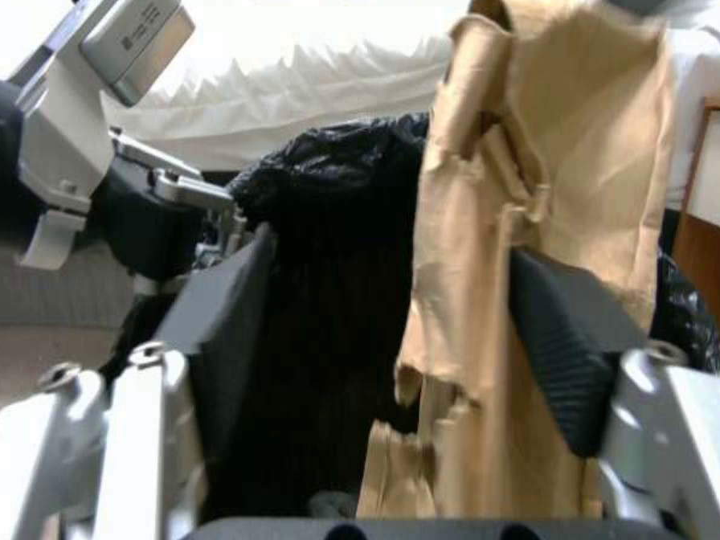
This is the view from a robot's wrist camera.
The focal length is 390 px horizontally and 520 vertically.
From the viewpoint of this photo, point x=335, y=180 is 8.4 in away.
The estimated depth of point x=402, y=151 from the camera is 8.3 in.
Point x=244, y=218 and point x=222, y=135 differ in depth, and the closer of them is point x=244, y=218.
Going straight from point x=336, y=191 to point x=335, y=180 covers 0.2 in.
